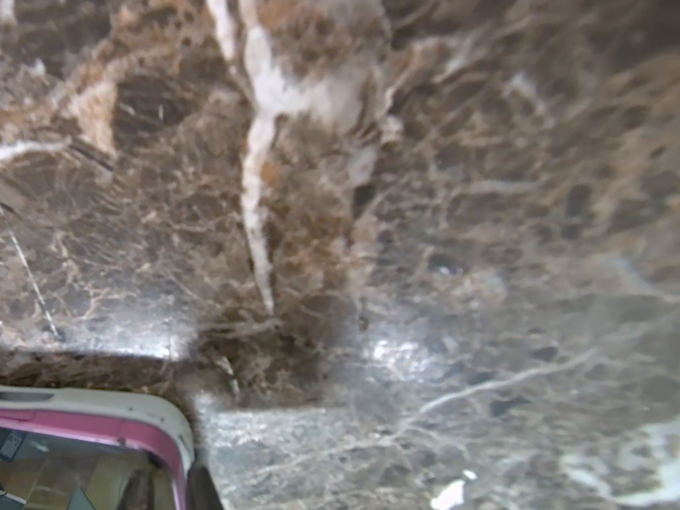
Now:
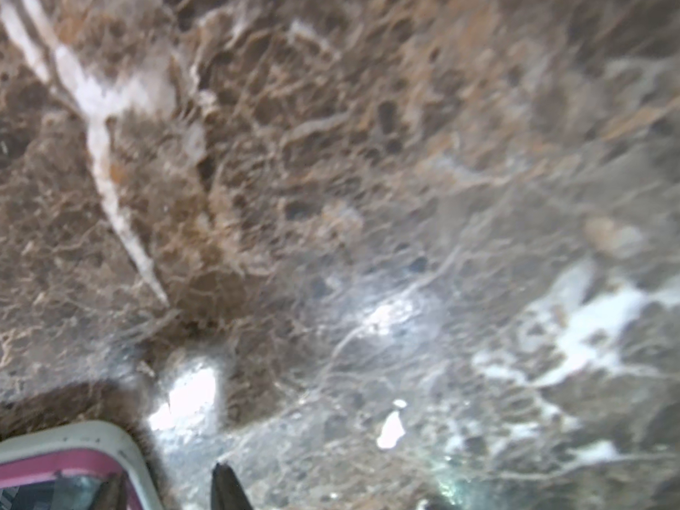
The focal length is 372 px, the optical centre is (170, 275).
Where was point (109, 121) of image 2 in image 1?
[280, 118]
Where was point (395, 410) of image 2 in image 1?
[461, 479]
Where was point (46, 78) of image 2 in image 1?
[230, 56]
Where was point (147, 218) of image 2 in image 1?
[283, 224]
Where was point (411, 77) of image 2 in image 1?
[622, 168]
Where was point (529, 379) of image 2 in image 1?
[614, 493]
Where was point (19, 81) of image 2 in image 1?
[200, 50]
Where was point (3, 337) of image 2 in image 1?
[95, 292]
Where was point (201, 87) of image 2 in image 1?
[390, 112]
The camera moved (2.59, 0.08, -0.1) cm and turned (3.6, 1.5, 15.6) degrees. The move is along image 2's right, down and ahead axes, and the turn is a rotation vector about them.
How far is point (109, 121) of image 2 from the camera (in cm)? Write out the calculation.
Match in image 1: (280, 118)
Lens distortion: small, but non-square pixels can throw off triangulation
Depth by eye ≈ 8.1 cm
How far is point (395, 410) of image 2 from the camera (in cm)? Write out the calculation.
Match in image 1: (461, 479)
Lens distortion: small, but non-square pixels can throw off triangulation
Depth by eye ≈ 9.6 cm
